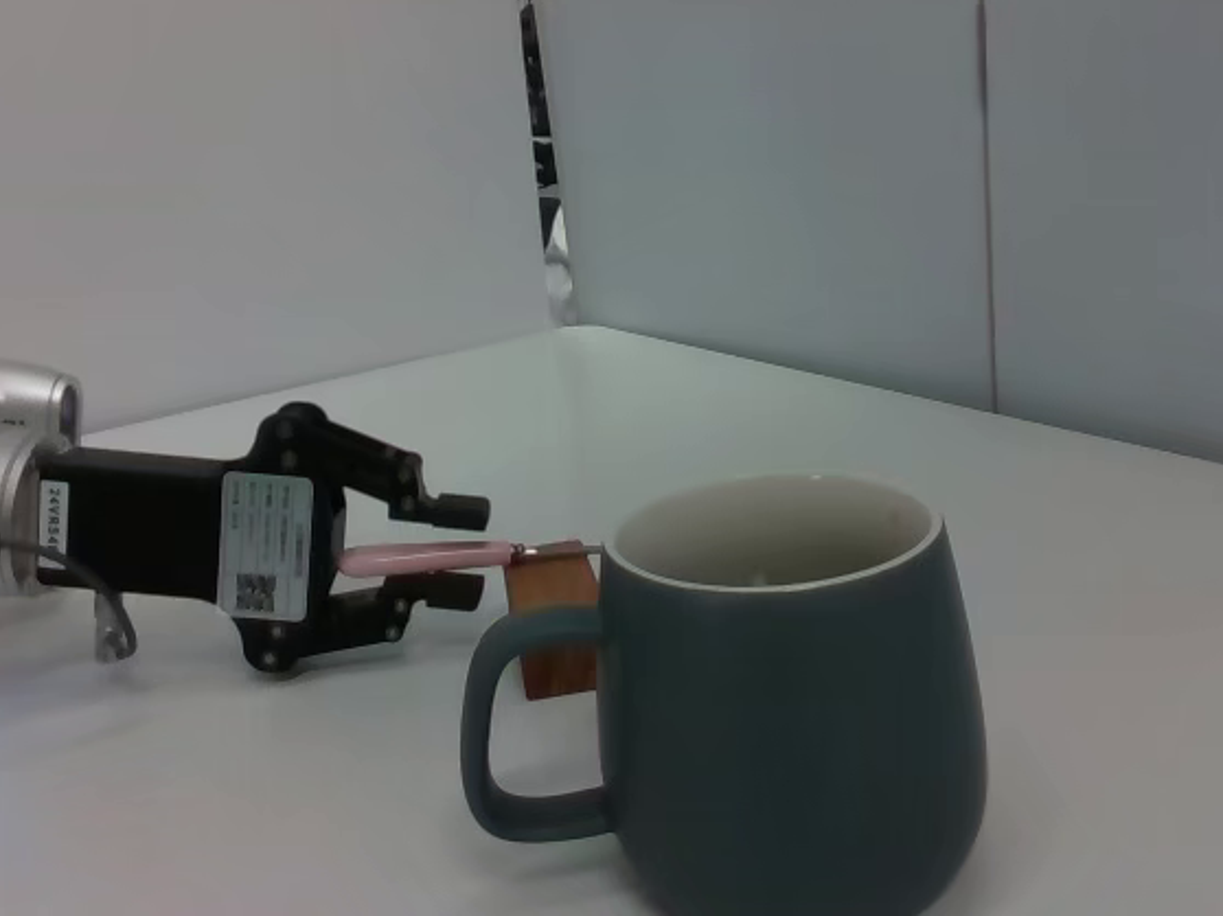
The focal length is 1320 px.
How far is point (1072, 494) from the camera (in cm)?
56.9
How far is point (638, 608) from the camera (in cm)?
30.0
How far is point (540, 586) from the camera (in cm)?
45.7
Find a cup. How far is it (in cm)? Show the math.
Location: (787, 697)
Opposite edges: (465, 695), (978, 695)
Apparent span = 978 - 465 = 513 px
Actual span ≈ 11.9 cm
Depth = focal length * actual span / apparent span = 1320 * 11.9 / 513 = 30.6 cm
